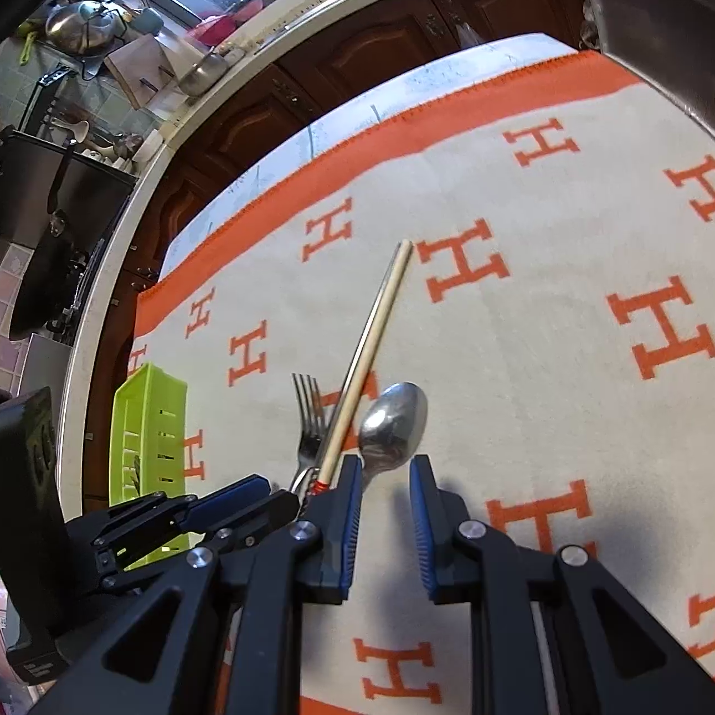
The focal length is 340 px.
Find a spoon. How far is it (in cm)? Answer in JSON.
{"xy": [394, 423], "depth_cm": 16.0}
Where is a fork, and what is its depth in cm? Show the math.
Location: (310, 409)
Opposite edges: (307, 474), (309, 376)
Size in pixels = sqrt((309 - 307)^2 + (474 - 376)^2) = 98 px
True size ≈ 6.1 cm
Depth = focal length * true size / size in pixels = 340 * 6.1 / 98 = 21.2 cm
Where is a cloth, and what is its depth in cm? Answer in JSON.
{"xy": [609, 318], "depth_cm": 13.2}
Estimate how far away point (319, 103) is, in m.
0.598
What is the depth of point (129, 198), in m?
0.546
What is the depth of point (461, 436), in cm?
15.5
